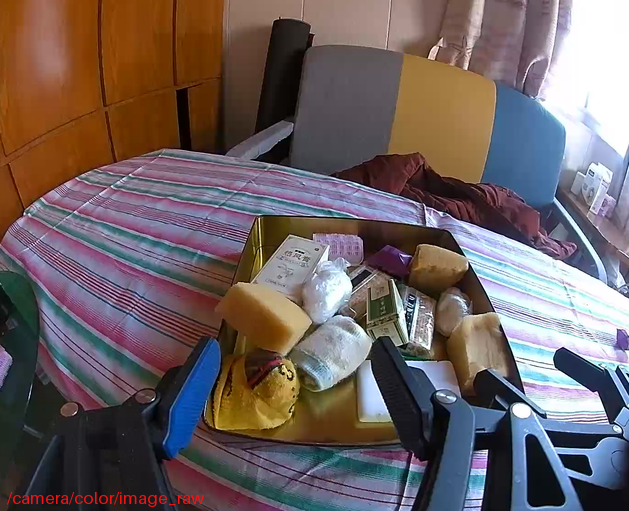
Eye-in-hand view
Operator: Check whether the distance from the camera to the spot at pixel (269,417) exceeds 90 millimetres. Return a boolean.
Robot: true
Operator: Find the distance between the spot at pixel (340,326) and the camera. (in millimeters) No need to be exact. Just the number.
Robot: 240
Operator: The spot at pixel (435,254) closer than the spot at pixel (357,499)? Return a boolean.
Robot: false
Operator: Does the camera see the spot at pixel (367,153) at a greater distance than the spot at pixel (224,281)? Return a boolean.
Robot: true
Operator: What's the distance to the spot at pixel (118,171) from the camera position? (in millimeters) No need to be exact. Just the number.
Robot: 595
